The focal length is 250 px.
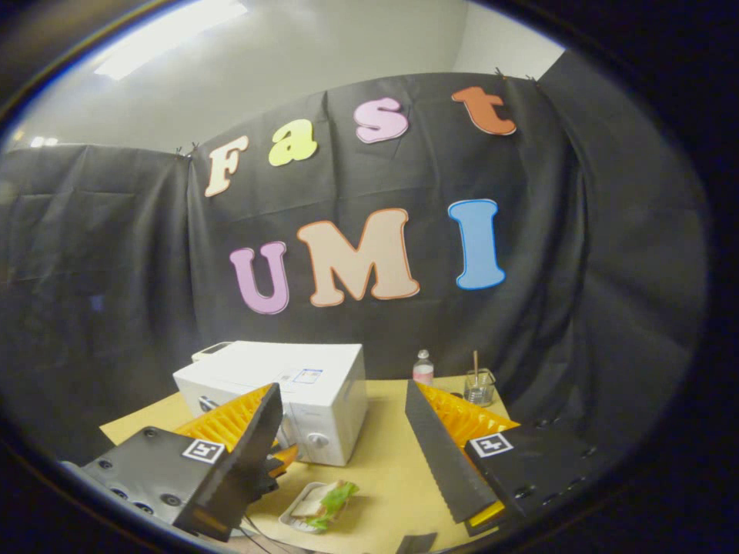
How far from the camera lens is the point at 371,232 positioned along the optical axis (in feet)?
2.457

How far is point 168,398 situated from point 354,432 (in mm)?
786

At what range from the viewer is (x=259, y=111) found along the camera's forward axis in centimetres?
83.2

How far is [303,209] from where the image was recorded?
79.2 cm

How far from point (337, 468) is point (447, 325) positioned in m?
0.555

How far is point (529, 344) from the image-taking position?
0.689 m

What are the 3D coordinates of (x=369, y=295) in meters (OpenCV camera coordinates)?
(-0.001, 0.064, 0.774)

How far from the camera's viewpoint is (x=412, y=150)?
0.694 meters

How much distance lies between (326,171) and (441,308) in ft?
2.080

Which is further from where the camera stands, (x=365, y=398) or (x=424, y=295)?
(x=424, y=295)

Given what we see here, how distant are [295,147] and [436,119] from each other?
20.71 inches

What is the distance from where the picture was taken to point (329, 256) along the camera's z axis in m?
0.787

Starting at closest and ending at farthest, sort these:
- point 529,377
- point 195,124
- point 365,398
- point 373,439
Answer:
1. point 373,439
2. point 365,398
3. point 529,377
4. point 195,124

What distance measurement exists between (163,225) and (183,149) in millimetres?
600

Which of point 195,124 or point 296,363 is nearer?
point 296,363

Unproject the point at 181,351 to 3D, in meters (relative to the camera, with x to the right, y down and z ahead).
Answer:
(-0.890, 0.405, 0.883)

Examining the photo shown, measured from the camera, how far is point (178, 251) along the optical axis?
36.48 inches

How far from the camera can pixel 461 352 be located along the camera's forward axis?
2.423 feet

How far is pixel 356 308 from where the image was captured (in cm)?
79.0

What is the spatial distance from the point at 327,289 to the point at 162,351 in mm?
862

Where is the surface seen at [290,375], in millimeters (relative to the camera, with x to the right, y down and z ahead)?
(-154, 226, 442)

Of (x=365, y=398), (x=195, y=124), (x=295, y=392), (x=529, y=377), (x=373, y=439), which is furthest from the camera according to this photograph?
(x=195, y=124)

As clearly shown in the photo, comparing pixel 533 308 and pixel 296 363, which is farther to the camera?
pixel 533 308
